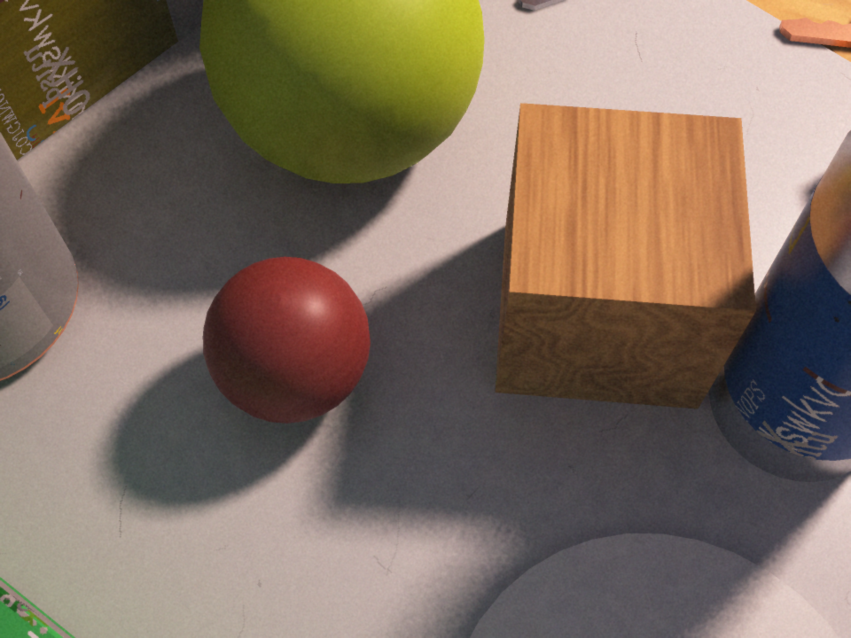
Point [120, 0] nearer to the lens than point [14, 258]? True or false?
false

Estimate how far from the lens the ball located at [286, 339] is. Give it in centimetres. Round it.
22 centimeters

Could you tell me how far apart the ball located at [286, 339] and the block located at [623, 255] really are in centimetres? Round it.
8 centimeters

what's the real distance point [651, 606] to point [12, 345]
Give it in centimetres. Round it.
16 centimeters

